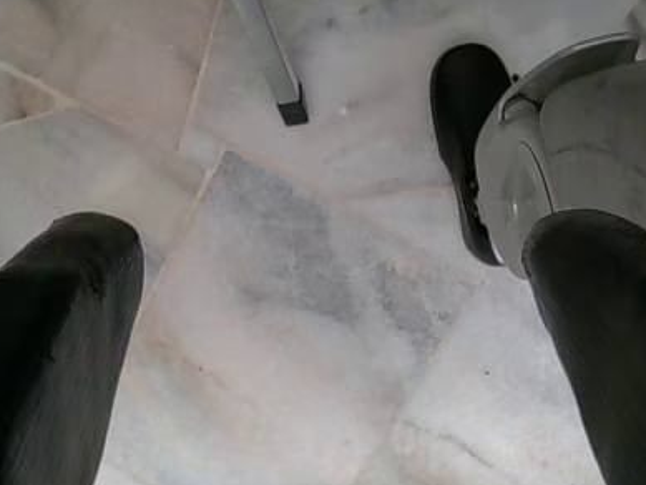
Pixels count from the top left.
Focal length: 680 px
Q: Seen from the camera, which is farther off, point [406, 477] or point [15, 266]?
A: point [406, 477]
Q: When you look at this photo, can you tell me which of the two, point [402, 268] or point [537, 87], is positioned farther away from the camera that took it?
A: point [402, 268]
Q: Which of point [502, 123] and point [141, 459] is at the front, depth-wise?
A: point [502, 123]
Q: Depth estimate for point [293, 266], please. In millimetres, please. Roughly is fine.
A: around 624 mm
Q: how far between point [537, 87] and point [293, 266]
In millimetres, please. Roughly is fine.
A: around 356 mm
